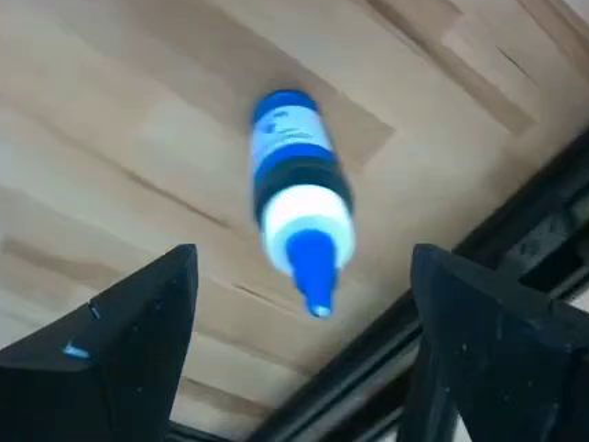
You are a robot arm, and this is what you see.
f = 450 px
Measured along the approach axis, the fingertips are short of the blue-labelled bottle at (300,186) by 4 centimeters.
